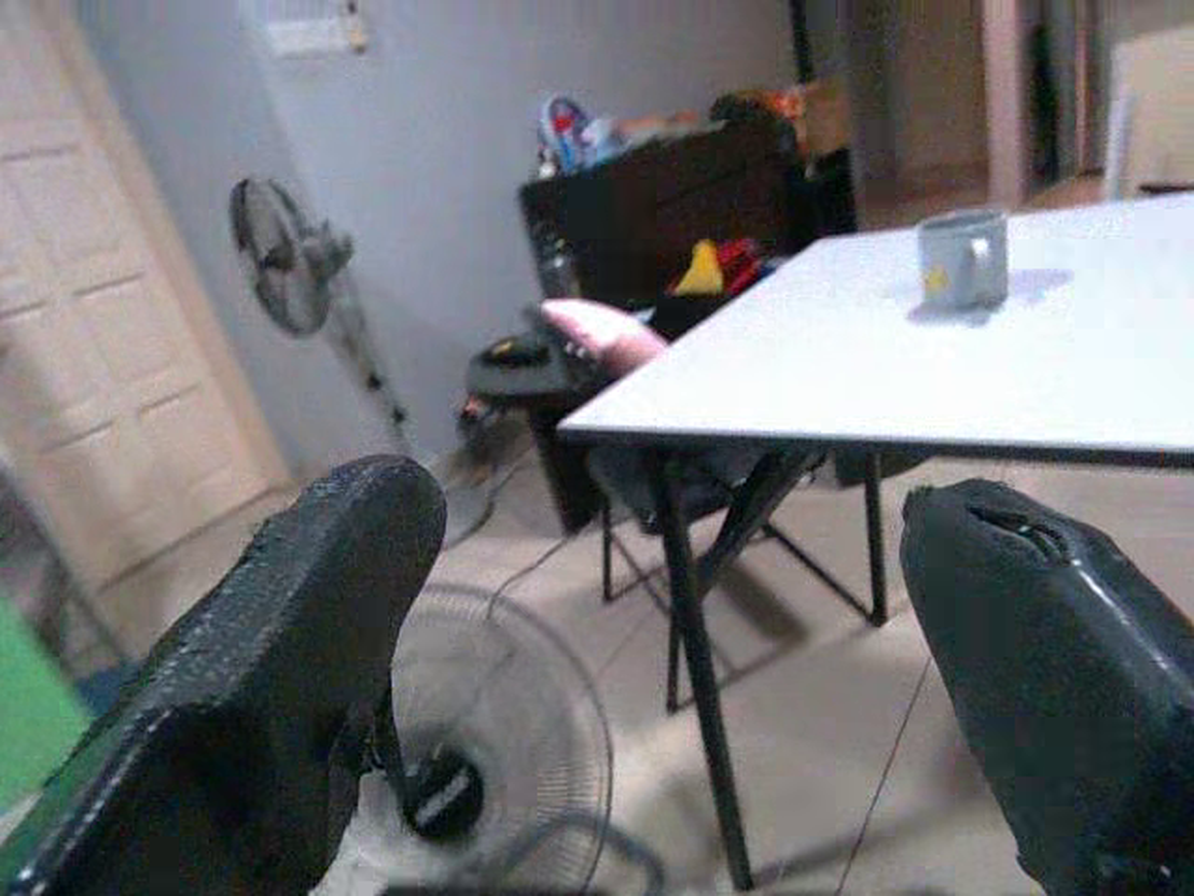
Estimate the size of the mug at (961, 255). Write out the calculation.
Actual size ~ 9.4 cm
Edges: (961, 211), (961, 307)
Apparent size = 307 - 211 = 96 px
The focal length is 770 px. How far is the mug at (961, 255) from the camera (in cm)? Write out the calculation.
Depth = focal length * actual size / apparent size = 770 * 9.4 / 96 = 75.4 cm
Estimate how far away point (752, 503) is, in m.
0.85
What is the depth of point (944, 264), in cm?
71.8
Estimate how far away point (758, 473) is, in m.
0.85
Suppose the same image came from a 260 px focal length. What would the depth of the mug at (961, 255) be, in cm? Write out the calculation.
Depth = focal length * actual size / apparent size = 260 * 9.4 / 96 = 25.5 cm
